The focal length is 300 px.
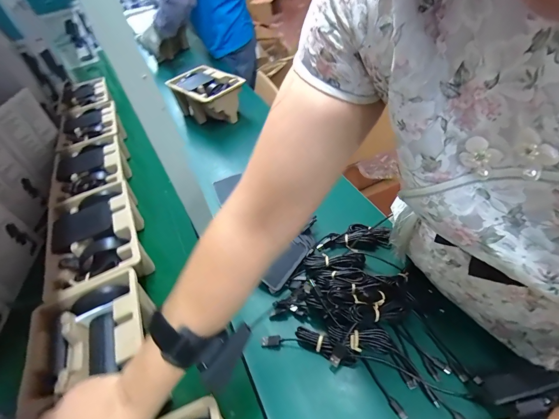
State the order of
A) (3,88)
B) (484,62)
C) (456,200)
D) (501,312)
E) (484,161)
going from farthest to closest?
(3,88)
(501,312)
(456,200)
(484,161)
(484,62)

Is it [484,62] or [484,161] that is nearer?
[484,62]

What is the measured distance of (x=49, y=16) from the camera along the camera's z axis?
4.203 ft

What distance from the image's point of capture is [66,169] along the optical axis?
67.2cm

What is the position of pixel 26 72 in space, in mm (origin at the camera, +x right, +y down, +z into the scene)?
(-808, -438, 959)

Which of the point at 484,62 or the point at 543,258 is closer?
the point at 484,62

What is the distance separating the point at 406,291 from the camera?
46.3cm

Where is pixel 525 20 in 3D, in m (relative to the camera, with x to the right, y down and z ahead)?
(0.119, -0.092, 0.146)

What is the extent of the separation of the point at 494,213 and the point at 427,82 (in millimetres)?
102

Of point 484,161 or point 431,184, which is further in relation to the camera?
point 431,184

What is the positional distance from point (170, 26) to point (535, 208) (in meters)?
1.31

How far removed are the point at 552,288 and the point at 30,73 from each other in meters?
1.37

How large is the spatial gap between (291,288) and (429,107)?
37.9 cm

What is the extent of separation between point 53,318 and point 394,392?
47.6 centimetres

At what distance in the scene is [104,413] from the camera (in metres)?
0.28

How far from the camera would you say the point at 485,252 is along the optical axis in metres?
0.23

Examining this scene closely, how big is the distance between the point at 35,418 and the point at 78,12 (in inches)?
71.61

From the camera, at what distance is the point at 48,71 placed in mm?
1087

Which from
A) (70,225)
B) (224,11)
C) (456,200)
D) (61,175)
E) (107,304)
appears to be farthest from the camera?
(224,11)

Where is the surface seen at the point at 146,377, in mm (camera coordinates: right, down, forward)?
(-124, 157, 280)

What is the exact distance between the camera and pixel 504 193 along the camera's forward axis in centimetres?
19.8

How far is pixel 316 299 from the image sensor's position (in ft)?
1.47

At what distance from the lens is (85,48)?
145.4 centimetres
